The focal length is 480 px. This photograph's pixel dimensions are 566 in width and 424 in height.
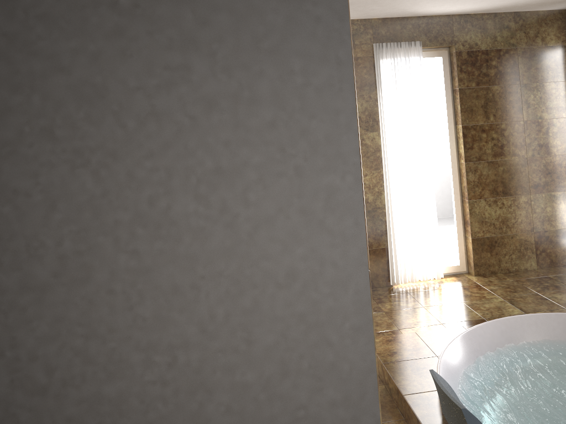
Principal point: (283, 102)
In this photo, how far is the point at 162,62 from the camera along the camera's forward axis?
0.51 m

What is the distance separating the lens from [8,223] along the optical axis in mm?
481

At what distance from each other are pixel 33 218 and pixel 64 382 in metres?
0.17

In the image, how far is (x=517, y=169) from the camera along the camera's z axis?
181 inches

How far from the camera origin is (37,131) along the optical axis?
1.60 feet

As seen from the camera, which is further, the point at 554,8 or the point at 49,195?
the point at 554,8

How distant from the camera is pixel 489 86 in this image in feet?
15.1

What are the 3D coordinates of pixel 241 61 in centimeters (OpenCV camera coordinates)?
(-4, -4, 52)

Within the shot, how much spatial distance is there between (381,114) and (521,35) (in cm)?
163

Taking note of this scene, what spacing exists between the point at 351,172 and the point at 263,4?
21 cm

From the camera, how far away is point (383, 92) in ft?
14.7

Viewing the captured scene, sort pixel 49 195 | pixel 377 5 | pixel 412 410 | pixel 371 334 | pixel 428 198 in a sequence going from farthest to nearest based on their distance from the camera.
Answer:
pixel 428 198 → pixel 377 5 → pixel 412 410 → pixel 371 334 → pixel 49 195

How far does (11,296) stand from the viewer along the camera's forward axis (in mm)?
478

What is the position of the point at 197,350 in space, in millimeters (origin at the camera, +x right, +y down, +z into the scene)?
(-89, 258, 496)

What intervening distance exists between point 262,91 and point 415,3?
3.77 m

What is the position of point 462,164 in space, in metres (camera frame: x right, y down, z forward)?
(1.73, 0.60, 4.58)

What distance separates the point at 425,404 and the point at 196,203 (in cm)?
249

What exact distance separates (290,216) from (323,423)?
221mm

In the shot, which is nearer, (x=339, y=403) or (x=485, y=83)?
(x=339, y=403)

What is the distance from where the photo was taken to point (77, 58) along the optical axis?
0.50m

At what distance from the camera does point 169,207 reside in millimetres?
500

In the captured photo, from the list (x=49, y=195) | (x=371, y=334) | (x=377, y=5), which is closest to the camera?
(x=49, y=195)
